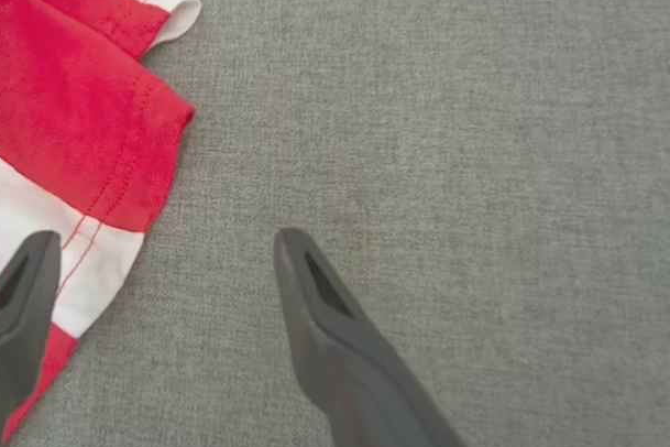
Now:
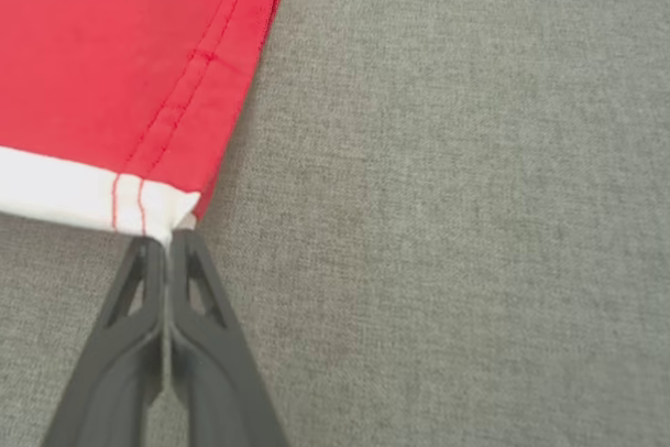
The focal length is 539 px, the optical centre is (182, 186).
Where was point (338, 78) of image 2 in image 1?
[535, 7]
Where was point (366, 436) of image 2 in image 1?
[644, 416]
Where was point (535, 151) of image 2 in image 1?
out of view
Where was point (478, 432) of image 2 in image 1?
out of view
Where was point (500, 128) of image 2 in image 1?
out of view
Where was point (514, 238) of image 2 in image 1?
out of view
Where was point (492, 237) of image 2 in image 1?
out of view
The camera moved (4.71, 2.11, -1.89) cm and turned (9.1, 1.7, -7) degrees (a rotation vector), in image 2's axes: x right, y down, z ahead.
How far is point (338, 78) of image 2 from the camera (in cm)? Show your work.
In image 1: (535, 7)
Lens distortion: too large to triangulate
Depth ~ 17.3 cm
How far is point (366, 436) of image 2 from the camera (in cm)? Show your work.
In image 1: (644, 416)
Lens distortion: too large to triangulate
Depth ~ 12.5 cm
